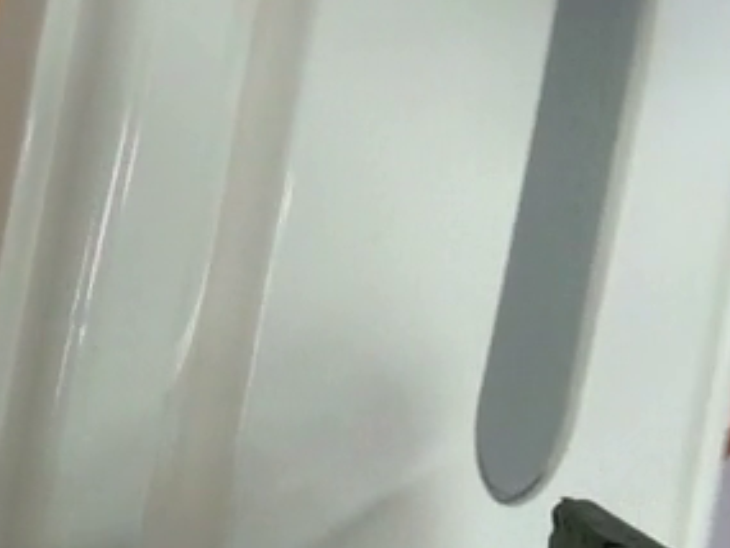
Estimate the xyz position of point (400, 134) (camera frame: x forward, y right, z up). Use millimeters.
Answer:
(162, 5, 20)

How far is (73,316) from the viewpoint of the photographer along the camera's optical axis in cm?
11.3

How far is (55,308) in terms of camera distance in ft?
0.367

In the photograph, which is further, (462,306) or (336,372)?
(462,306)

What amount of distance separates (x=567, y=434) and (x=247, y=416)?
8.3 centimetres

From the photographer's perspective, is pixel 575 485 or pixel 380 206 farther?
pixel 575 485

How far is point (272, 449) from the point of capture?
0.144 metres

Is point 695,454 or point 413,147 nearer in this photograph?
point 413,147

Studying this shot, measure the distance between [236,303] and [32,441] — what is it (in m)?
0.035

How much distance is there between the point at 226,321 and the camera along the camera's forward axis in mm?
136

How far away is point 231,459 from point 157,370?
0.020 meters

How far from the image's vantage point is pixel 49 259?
112 mm

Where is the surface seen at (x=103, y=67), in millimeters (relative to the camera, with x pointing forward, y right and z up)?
(115, -27, 21)

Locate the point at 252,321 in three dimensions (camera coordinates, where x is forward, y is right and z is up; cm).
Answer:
(13.9, -1.4, -0.6)

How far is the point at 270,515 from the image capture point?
0.474ft

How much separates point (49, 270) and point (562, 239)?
10.8cm

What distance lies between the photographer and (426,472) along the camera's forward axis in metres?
0.172

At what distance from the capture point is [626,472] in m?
0.221

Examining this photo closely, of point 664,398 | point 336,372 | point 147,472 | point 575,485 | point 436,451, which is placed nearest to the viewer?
point 147,472

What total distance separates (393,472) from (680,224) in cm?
9.4

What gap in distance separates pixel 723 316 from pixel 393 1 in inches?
4.86

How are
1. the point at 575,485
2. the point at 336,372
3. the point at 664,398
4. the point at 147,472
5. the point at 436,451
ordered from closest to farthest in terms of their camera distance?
the point at 147,472
the point at 336,372
the point at 436,451
the point at 575,485
the point at 664,398

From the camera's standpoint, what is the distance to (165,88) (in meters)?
0.122
